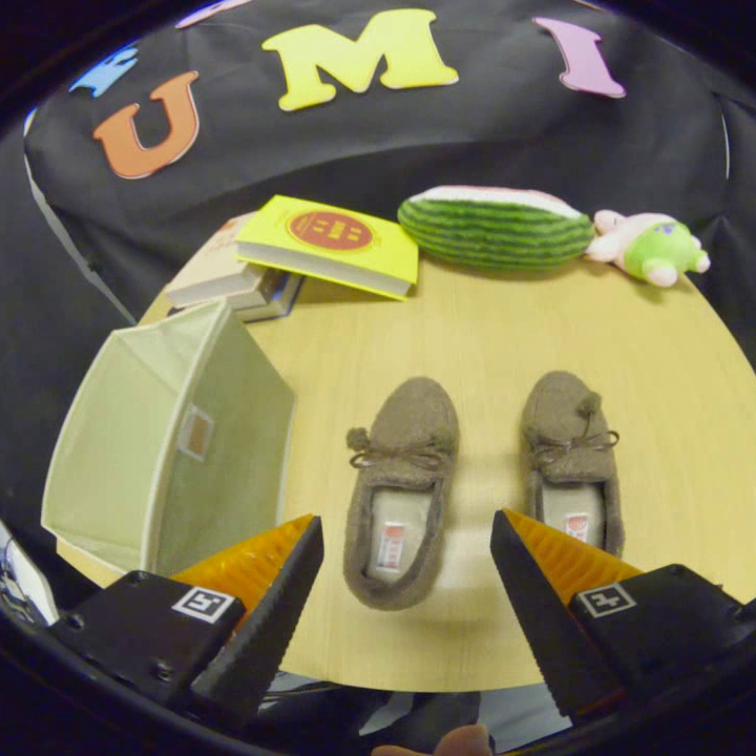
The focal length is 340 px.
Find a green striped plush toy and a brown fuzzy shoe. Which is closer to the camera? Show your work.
Green striped plush toy: at (488, 227), depth ≈ 40.3 cm
Brown fuzzy shoe: at (404, 449), depth ≈ 25.7 cm
Comparison: 25.7 < 40.3
Answer: brown fuzzy shoe
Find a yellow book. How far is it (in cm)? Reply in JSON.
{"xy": [306, 237], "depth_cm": 43.3}
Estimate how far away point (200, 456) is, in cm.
21.8
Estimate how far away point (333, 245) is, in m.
0.442
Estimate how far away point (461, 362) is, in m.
0.401
